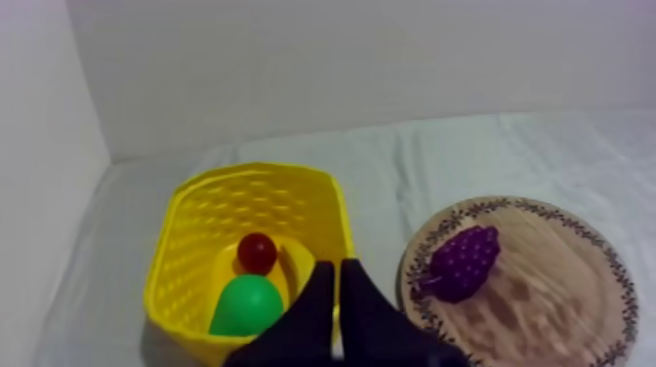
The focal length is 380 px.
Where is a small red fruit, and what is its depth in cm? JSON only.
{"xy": [256, 250], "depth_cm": 42.1}
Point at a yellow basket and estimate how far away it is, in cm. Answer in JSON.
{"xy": [278, 200], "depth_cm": 46.4}
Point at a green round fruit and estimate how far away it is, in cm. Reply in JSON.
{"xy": [249, 305], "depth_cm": 32.4}
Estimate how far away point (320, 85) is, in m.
0.654
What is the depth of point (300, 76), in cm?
64.1
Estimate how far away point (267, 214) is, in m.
0.474
